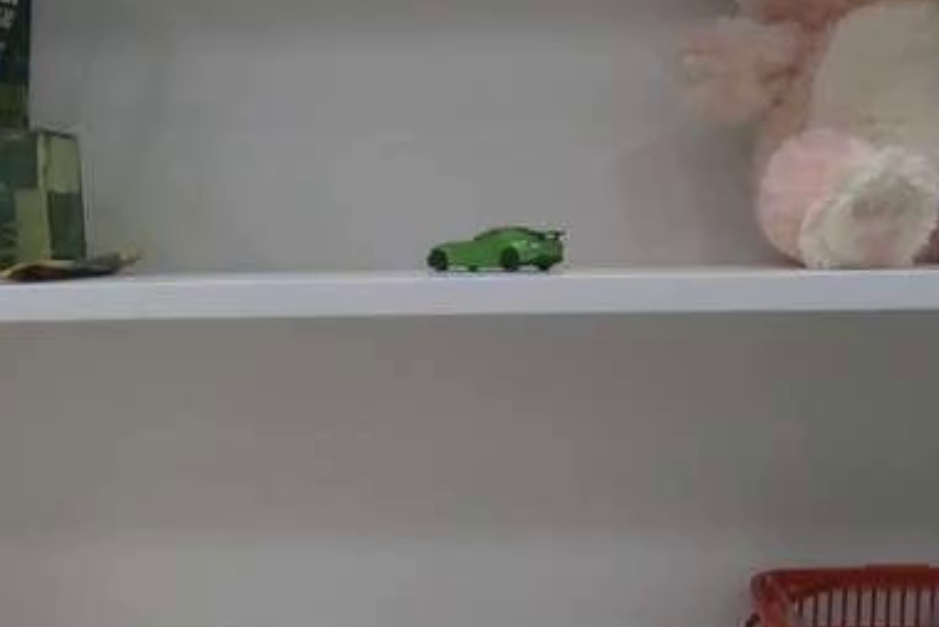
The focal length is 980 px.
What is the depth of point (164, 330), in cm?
72.7
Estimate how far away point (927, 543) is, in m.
0.731
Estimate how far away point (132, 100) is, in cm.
69.6
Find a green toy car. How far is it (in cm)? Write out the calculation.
Position in the image: (509, 251)
Edge pixels: (432, 250), (563, 250)
Size in pixels = 563 − 432 = 131 px
Real size ≈ 7.7 cm
Distance = focal length × real size / size in pixels = 980 × 7.7 / 131 = 57.6 cm
